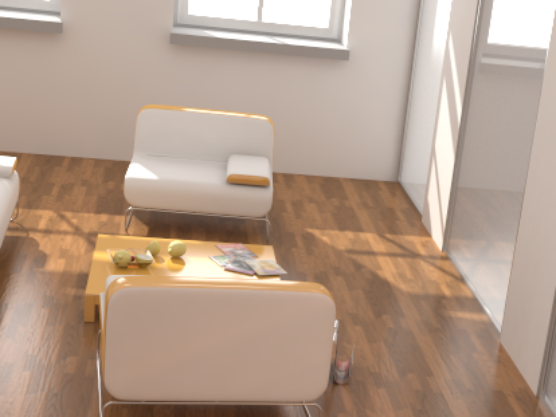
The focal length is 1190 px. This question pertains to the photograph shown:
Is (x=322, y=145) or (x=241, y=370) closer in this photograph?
(x=241, y=370)

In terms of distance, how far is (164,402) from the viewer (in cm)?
479

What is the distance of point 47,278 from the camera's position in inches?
258

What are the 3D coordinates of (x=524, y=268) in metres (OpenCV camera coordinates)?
(1.24, 0.30, 5.92)

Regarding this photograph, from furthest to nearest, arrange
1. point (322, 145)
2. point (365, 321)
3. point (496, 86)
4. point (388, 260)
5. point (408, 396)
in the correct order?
1. point (322, 145)
2. point (388, 260)
3. point (496, 86)
4. point (365, 321)
5. point (408, 396)

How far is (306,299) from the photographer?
4.75 m

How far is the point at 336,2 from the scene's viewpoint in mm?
9371

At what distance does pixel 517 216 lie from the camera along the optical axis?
20.2ft

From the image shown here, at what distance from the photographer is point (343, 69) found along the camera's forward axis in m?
9.18

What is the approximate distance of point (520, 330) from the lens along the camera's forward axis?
590 cm

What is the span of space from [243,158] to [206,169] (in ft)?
0.86

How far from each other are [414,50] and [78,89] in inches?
99.8

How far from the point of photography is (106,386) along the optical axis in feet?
15.5

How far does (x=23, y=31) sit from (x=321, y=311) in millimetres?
4928

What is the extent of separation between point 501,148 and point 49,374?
9.16 feet

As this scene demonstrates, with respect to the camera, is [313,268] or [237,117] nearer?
[313,268]

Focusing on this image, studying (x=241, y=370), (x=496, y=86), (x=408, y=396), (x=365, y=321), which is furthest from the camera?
(x=496, y=86)

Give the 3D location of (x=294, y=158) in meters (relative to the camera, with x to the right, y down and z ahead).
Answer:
(0.13, -0.38, 9.34)

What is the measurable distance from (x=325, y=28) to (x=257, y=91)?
2.53ft

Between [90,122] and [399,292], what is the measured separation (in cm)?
332

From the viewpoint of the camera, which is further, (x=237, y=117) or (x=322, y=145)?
(x=322, y=145)

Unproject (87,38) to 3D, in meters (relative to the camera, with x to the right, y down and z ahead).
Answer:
(-1.38, -1.24, 8.99)

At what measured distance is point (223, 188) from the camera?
745cm
